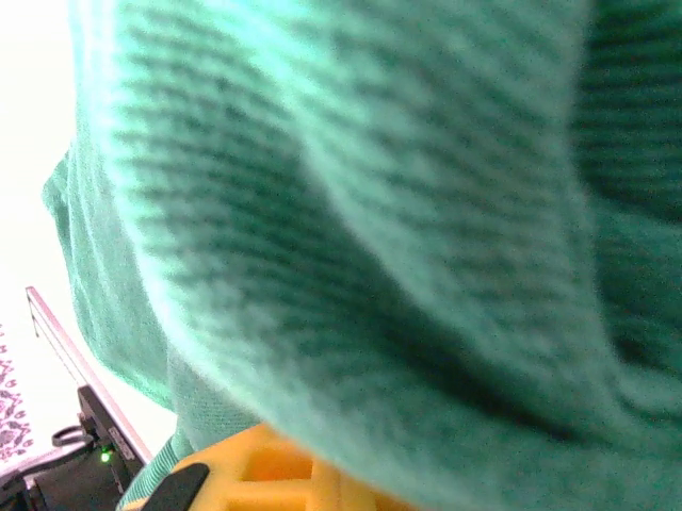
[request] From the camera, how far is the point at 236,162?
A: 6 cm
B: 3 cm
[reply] A
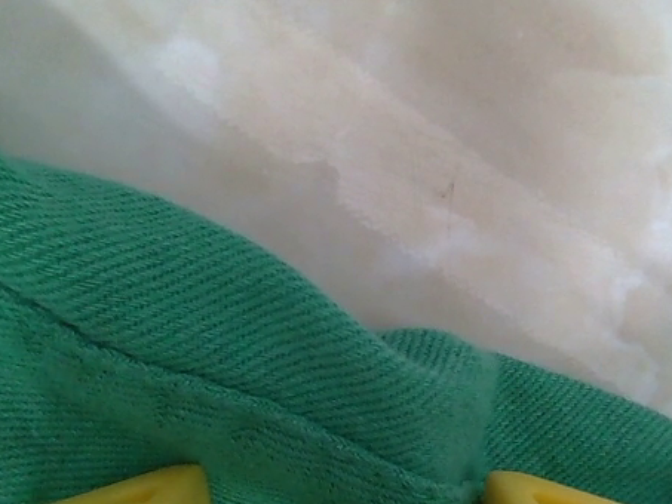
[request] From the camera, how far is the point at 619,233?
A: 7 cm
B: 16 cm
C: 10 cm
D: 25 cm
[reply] C
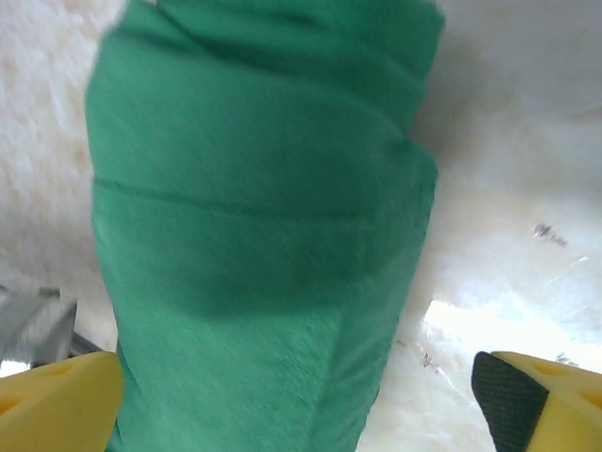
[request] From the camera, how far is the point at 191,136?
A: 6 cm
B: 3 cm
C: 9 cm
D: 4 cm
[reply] C
